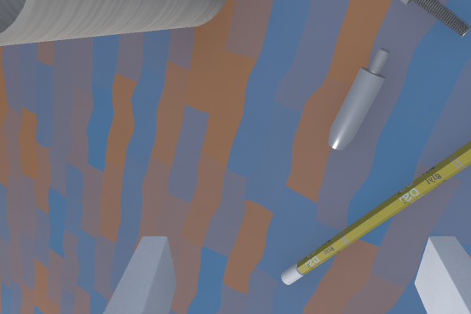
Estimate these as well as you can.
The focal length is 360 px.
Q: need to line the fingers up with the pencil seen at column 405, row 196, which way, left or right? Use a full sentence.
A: With the gripper as reference, the pencil seen at column 405, row 196 sits to the right.
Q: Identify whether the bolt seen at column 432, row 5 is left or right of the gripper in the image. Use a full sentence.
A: Relative to the end effector, the bolt seen at column 432, row 5 falls on the right.
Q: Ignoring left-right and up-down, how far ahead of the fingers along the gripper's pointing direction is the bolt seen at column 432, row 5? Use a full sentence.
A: In the pointing direction, the distance still to close between the jaws and the bolt seen at column 432, row 5 is 7cm.
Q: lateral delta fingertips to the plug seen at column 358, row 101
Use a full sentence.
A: The left/right gap between the gripper fingers and the plug seen at column 358, row 101 measures 3cm right.
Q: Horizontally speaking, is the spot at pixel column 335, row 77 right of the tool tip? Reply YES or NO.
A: YES
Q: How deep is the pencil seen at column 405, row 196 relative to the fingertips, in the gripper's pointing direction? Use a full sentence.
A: The fingertips would draw even with the pencil seen at column 405, row 196 after a forward move of 5cm.
